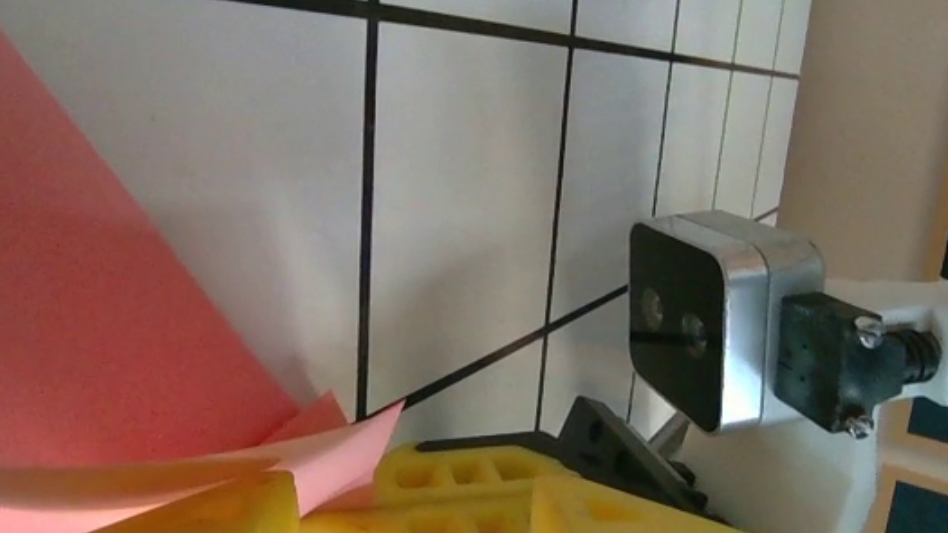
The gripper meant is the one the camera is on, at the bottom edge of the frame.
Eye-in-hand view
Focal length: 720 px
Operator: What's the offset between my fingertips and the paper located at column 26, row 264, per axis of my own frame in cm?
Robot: left 5.9 cm, then up 2.2 cm, then forward 2.7 cm
